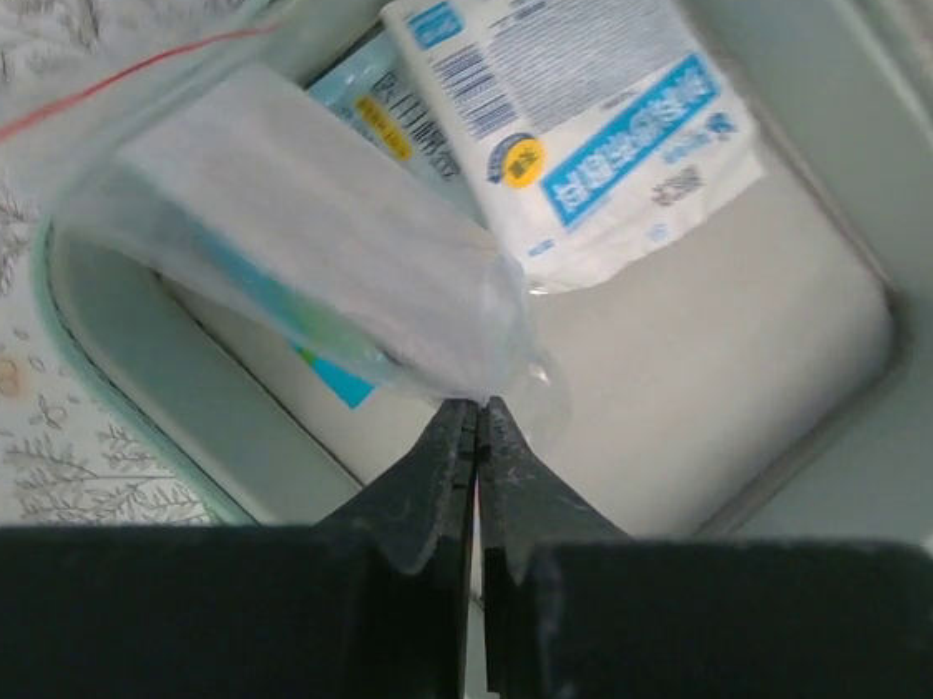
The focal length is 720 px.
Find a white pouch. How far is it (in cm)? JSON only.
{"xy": [591, 112], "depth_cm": 22.8}
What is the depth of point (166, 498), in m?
0.272
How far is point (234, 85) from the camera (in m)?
0.185
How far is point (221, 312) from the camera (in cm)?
25.3
